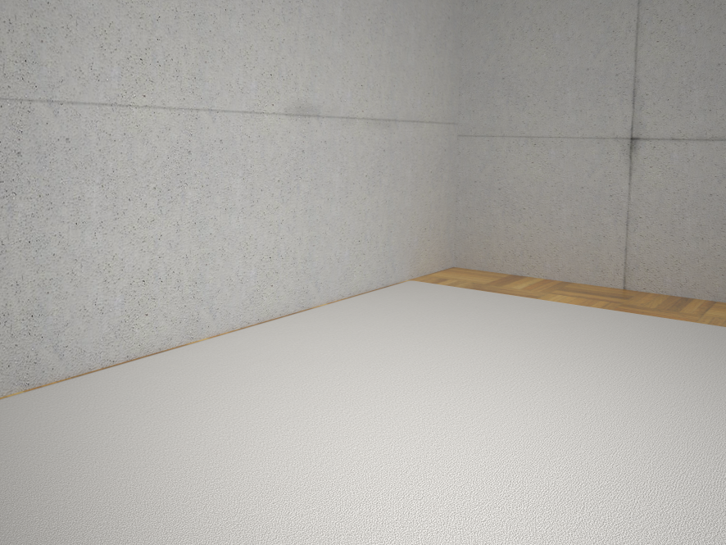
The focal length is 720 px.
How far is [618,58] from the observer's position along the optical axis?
16.4 ft

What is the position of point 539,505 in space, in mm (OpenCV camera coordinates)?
(519, 680, 2189)

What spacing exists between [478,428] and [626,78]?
3.31 m

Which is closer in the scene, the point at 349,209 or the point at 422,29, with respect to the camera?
the point at 349,209

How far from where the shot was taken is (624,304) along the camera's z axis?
4.77m

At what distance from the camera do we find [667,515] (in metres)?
2.13

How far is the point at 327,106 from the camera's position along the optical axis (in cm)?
443

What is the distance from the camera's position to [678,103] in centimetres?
483

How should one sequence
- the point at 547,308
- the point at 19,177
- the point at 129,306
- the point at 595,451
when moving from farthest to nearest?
the point at 547,308, the point at 129,306, the point at 19,177, the point at 595,451

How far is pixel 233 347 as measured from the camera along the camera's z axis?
370cm

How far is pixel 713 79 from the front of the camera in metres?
4.68

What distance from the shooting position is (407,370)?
133 inches

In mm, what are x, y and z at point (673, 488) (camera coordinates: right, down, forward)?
(961, 667, 2293)

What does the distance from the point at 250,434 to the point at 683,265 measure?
3.56 meters

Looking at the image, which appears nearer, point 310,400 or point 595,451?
point 595,451

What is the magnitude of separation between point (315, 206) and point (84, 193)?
1.59 metres

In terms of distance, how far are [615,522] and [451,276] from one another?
3593mm

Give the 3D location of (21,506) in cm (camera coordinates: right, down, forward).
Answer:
(-97, 66, 216)

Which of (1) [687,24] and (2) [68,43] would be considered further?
(1) [687,24]

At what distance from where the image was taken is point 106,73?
3155mm

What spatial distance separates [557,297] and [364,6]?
2.35m

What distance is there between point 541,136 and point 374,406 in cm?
321

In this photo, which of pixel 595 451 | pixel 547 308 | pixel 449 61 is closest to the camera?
pixel 595 451
